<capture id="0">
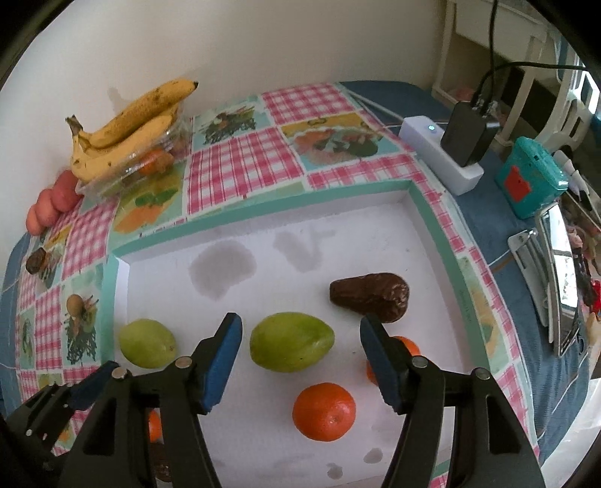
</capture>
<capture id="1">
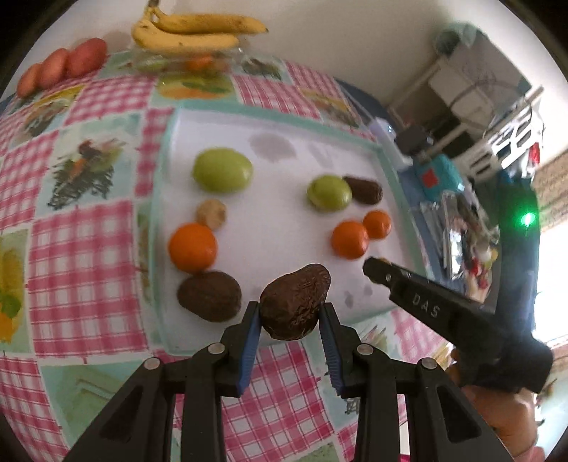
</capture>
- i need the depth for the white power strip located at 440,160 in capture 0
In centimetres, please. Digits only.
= 20.6
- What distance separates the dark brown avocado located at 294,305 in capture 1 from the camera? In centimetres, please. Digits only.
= 11.1
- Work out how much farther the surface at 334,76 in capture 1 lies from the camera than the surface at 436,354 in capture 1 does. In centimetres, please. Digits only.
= 17.4
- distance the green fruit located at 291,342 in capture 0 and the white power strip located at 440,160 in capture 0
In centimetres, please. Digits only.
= 24.0
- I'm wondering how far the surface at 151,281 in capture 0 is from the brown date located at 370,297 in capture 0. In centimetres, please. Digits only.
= 18.9
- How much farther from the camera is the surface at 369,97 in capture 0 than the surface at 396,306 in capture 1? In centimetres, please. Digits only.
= 7.7
